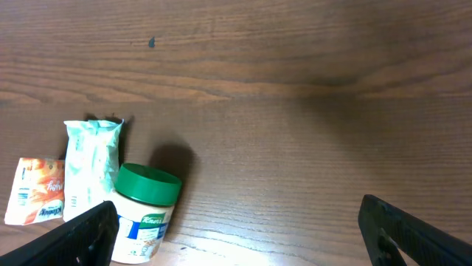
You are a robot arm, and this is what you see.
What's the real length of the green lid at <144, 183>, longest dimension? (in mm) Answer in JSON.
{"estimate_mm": 61}

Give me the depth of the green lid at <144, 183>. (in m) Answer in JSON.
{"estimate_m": 0.225}

